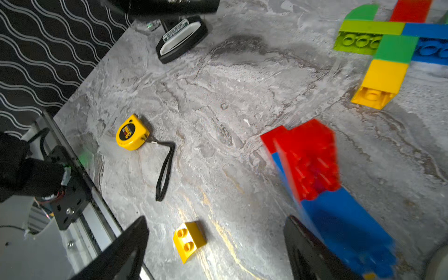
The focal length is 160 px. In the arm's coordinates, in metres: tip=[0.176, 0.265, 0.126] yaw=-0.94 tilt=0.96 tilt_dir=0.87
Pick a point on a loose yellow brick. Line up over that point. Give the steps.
Loose yellow brick: pixel (189, 238)
Going straight down, the gripper lands at: (247, 223)
Gap right in the picture ≈ -0.066 m
Gap up in the picture ≈ -0.015 m
Picture right, in the arm's axes = (cos(yaw), sin(yaw)) = (cos(-0.94), sin(-0.94)) = (0.590, -0.808)
Picture up, in the arm's axes = (-sin(yaw), cos(yaw)) = (0.808, 0.590)
Move = gap right × picture right + gap up × picture up = -0.066 × (0.590, -0.808) + (-0.015) × (0.808, 0.590) = (-0.051, 0.044) m
Target = tip + move = (0.176, 0.265) + (-0.051, 0.044) = (0.125, 0.309) m
Distance to move = √((-0.051)² + 0.044²) = 0.067 m
Lined up before moving (within 0.02 m)? 0.067 ≥ 0.02, so no
